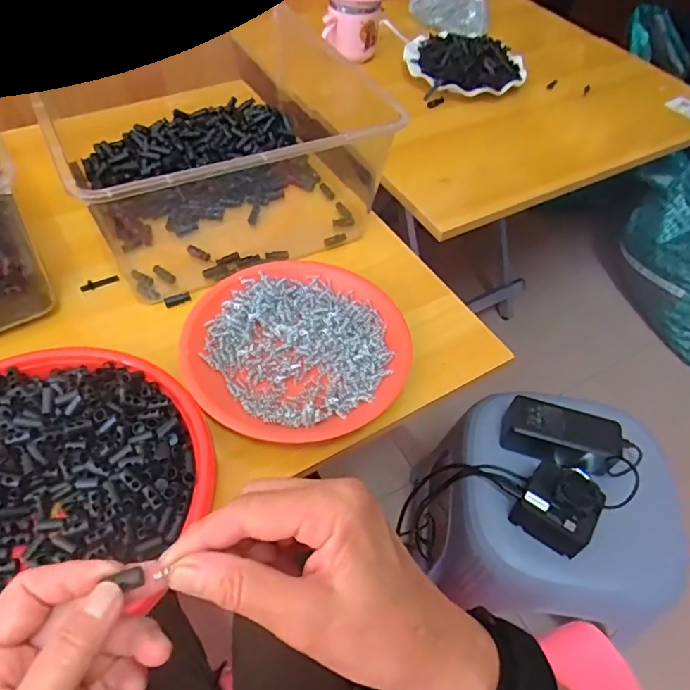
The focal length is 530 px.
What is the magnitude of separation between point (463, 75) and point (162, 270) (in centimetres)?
53.8

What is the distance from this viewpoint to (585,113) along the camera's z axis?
108.9cm

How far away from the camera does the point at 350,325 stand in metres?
0.49

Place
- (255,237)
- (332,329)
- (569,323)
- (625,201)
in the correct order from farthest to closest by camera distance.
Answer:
(569,323) > (625,201) > (255,237) > (332,329)

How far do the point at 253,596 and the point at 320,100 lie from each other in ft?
2.18

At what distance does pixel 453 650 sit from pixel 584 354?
1.29 meters

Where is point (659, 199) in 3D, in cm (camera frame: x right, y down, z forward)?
(66.0, -30.5, 111.6)

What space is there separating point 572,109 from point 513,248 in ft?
1.16

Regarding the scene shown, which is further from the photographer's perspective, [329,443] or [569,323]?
[569,323]

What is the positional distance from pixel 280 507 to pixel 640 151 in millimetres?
1030

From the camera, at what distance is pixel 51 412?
39.5 cm

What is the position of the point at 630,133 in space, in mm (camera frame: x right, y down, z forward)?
(524, -388, 975)

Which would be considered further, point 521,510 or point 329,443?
point 521,510

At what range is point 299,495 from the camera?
227 mm

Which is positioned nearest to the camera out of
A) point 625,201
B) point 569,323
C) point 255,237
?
point 255,237

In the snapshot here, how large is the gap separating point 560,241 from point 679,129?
1.453 feet

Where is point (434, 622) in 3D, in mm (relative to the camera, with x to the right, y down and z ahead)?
(37, 114, 219)

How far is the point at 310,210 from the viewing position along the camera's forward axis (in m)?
0.61

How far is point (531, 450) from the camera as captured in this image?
0.66 meters

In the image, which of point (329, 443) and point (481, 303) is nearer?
point (329, 443)

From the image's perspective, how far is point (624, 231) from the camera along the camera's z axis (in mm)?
1180

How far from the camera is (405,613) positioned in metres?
0.21

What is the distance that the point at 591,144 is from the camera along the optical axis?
110.7 centimetres
